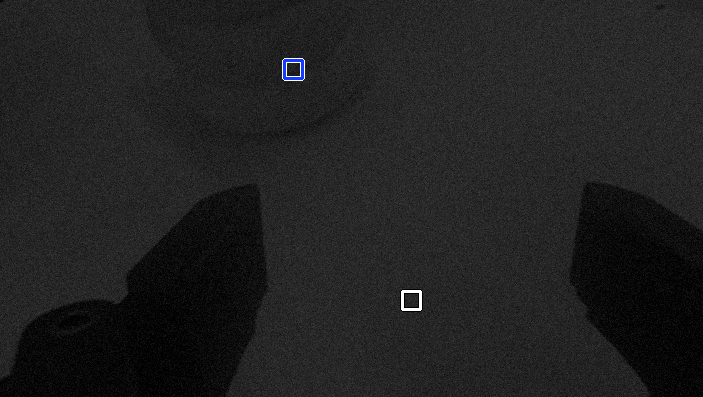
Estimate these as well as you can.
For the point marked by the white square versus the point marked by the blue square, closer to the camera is the point marked by the white square.
